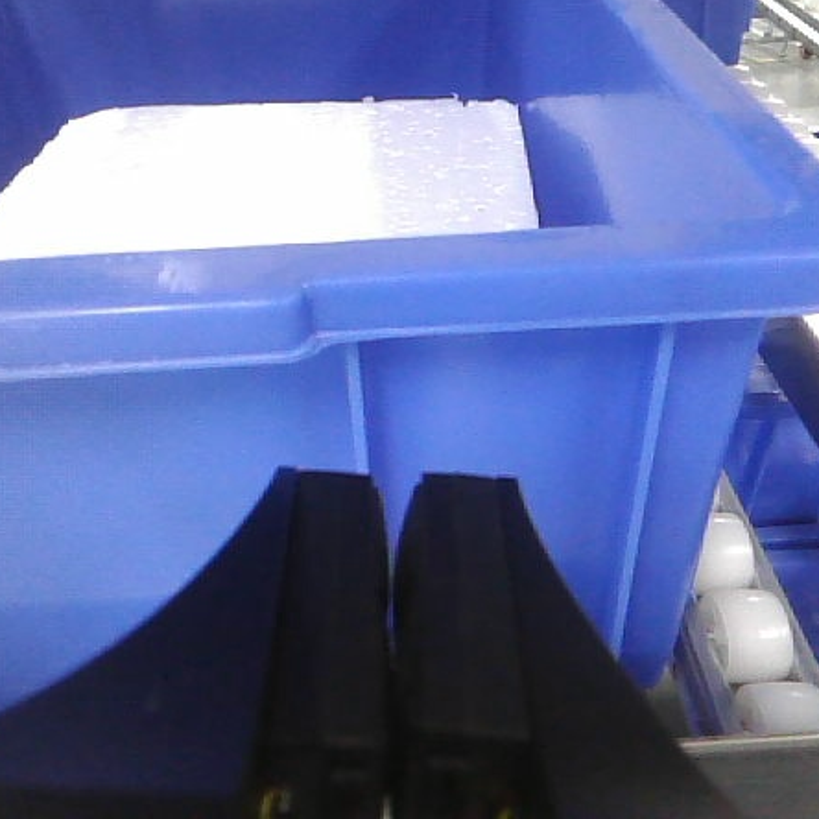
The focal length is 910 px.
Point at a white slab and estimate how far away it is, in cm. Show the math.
Pixel: (262, 183)
Edges: (6, 186), (525, 159)
Size in the image = sqrt((525 - 6)^2 + (186 - 159)^2) = 520 px
Physical size: about 24.5 cm
Distance = focal length * physical size / size in the image = 910 * 24.5 / 520 = 42.9 cm
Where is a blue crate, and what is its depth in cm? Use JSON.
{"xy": [262, 397], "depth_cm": 19.6}
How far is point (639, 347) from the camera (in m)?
0.193
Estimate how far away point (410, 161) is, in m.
0.429
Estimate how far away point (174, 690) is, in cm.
7.1
